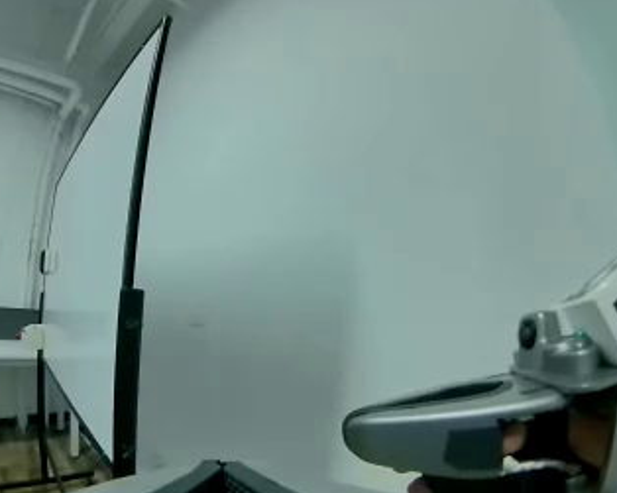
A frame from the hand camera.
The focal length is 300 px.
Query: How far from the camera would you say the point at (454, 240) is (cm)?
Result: 68.9
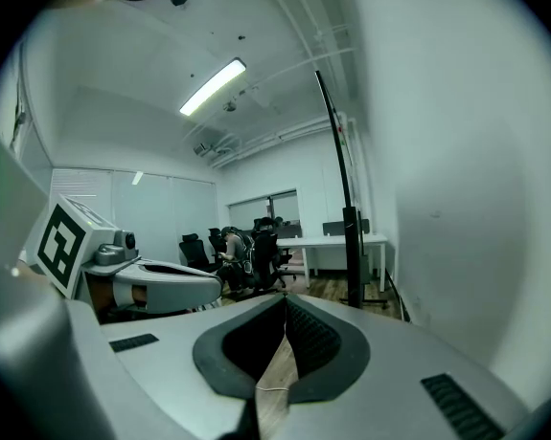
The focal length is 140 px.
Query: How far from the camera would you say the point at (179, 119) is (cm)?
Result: 277.2
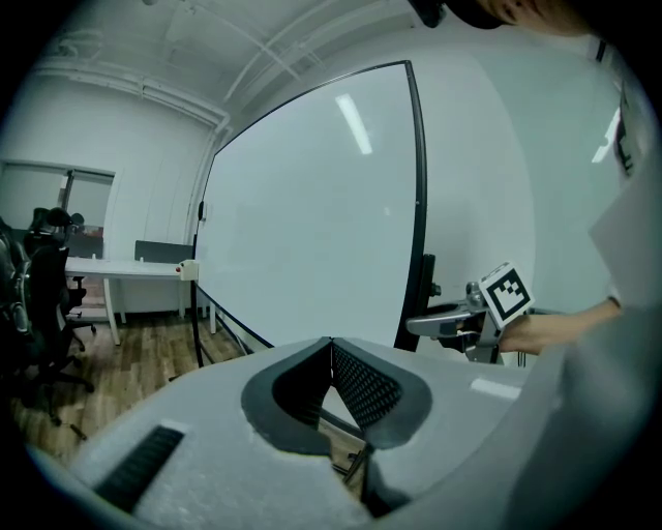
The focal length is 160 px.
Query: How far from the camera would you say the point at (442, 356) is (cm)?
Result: 51.8
